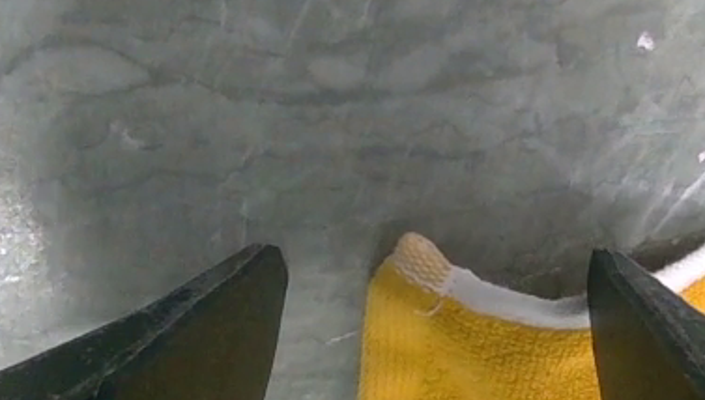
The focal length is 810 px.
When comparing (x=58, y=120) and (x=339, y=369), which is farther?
(x=339, y=369)

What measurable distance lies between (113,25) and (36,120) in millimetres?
20

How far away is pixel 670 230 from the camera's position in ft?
0.58

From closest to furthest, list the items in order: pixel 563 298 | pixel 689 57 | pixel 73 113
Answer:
pixel 73 113
pixel 689 57
pixel 563 298

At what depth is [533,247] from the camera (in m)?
0.17

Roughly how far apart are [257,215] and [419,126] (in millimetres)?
34

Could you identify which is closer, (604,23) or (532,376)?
(604,23)

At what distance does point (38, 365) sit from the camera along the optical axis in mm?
96

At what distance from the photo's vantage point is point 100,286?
0.495 ft

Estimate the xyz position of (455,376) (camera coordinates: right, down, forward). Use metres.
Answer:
(0.023, 0.039, 0.178)

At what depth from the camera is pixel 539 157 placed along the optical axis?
16.0 cm

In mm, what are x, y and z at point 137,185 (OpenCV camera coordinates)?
(-36, -3, 144)

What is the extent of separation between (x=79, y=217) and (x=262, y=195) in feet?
0.10

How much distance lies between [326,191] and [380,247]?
1.7 centimetres

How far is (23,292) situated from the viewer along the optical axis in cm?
14.8

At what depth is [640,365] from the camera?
10.7 centimetres

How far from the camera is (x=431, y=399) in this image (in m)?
0.18

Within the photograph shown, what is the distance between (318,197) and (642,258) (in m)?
0.08

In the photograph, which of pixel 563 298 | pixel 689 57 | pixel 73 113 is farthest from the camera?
pixel 563 298

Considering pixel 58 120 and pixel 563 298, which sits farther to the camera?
pixel 563 298

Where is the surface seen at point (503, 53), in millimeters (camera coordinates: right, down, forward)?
(29, -27, 148)

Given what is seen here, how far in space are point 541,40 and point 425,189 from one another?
0.119 feet

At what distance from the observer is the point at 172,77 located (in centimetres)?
13.7
